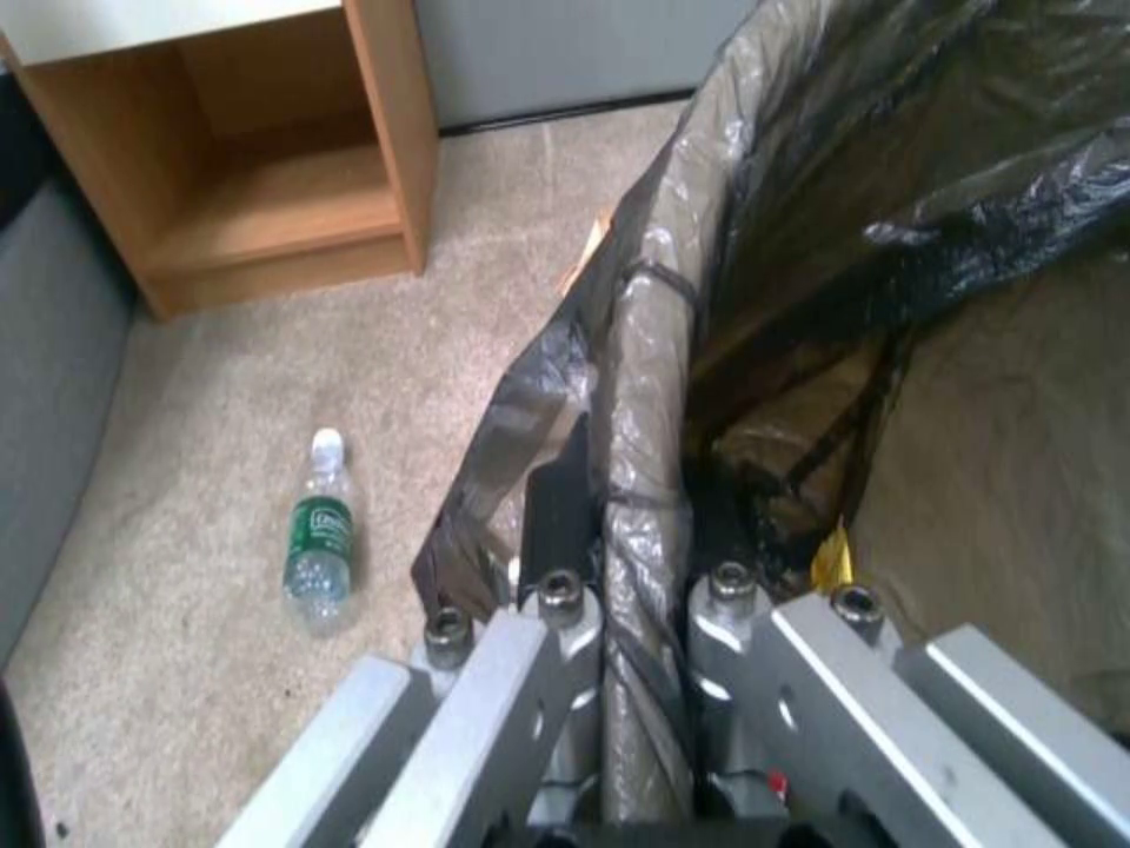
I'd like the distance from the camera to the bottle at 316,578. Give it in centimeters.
58.0 centimeters
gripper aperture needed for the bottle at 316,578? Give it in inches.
2.4 inches
